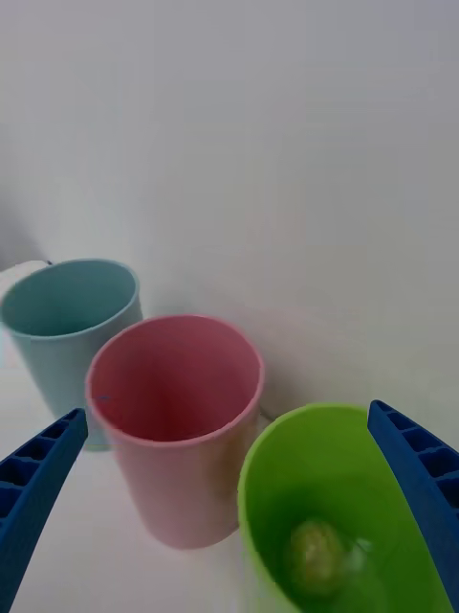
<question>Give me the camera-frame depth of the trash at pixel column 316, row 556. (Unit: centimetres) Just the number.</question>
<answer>35.2</answer>
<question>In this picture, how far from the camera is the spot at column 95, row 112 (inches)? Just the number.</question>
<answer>19.5</answer>
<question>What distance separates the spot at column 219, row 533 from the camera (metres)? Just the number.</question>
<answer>0.423</answer>
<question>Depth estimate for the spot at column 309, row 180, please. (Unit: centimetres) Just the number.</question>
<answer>32.8</answer>
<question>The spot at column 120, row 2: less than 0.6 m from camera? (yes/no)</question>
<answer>Yes.</answer>
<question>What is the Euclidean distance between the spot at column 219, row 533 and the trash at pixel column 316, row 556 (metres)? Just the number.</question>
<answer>0.118</answer>
